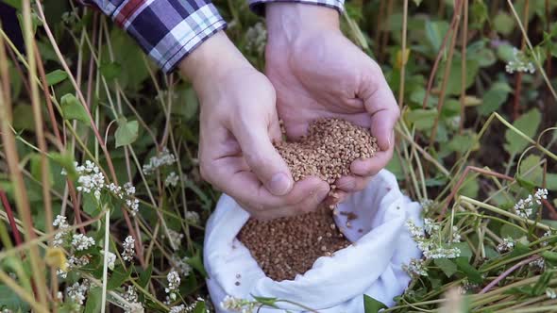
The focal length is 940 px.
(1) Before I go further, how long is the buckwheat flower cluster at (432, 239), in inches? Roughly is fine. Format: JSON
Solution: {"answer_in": 2}
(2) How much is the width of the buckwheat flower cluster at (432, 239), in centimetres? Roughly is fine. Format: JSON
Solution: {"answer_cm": 3}
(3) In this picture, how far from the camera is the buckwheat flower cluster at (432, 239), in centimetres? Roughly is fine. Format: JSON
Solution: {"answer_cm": 81}
